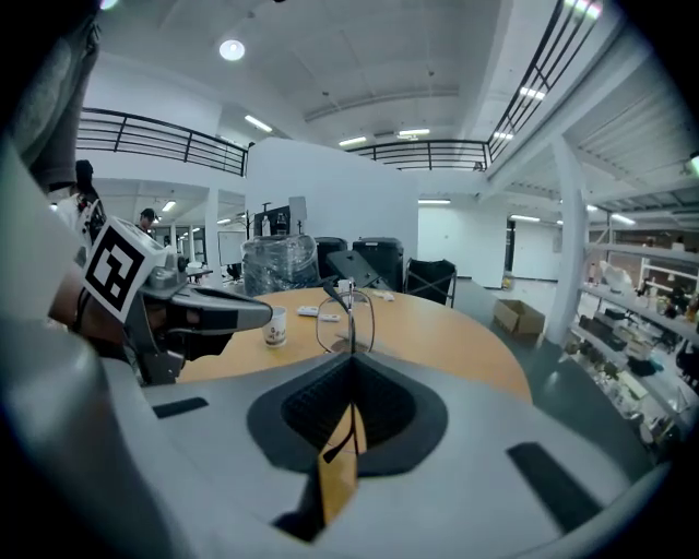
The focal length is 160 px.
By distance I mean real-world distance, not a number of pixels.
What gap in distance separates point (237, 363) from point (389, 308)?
0.548 metres

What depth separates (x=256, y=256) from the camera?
1354 millimetres

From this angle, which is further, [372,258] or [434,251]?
[434,251]

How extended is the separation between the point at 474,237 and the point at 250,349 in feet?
17.351

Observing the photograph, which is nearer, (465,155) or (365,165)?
(365,165)

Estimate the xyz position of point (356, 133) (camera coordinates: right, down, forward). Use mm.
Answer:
(178, -5618, 5462)

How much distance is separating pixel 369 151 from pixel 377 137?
8.031ft

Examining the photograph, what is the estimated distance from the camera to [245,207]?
3.492m

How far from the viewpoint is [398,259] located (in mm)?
1758

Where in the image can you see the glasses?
(346, 319)

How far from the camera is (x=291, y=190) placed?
2.850 meters

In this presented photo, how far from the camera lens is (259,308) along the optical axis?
0.167m

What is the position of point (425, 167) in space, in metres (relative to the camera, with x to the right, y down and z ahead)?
(1.866, -2.691, 3.573)

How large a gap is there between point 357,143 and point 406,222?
5.738 metres

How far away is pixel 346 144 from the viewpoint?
19.166 feet

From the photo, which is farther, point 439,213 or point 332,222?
point 439,213

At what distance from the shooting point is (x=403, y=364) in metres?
0.088

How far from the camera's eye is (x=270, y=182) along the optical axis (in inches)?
118.66
